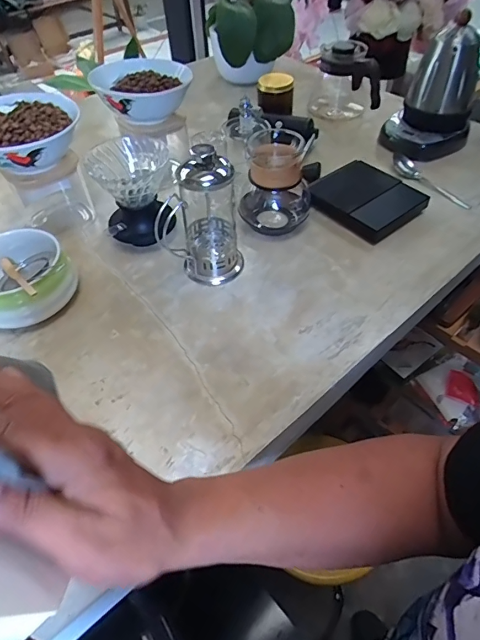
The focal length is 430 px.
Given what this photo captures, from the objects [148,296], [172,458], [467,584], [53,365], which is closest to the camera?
[467,584]

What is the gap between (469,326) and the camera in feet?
2.472

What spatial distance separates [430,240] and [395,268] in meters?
0.086

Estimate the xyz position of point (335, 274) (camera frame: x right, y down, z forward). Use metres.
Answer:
(0.133, -0.063, 0.597)

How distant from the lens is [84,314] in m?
0.575

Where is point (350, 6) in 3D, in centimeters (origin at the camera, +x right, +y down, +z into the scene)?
(31.3, -88.6, 117.2)

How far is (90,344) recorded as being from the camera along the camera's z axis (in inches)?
21.23

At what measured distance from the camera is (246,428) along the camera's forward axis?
45.8 centimetres

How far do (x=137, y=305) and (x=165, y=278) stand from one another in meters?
0.060

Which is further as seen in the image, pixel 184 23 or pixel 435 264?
pixel 184 23

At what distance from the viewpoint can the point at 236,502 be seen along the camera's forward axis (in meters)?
0.285

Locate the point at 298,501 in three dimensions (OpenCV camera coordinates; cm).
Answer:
(4.1, 12.6, 30.9)

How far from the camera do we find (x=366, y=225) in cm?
63.1

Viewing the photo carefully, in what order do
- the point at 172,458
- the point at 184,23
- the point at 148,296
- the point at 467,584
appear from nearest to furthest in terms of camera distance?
the point at 467,584 < the point at 172,458 < the point at 148,296 < the point at 184,23

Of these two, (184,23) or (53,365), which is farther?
(184,23)

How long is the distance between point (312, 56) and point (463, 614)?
4.235ft

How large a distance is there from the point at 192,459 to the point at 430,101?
713 millimetres

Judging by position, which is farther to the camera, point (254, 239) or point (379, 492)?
point (254, 239)

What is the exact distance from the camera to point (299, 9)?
46.38 inches

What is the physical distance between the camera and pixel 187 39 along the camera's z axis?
1.452 metres

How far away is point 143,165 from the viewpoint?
62.2 centimetres

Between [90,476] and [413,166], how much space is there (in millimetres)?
727

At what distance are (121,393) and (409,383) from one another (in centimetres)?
65.6
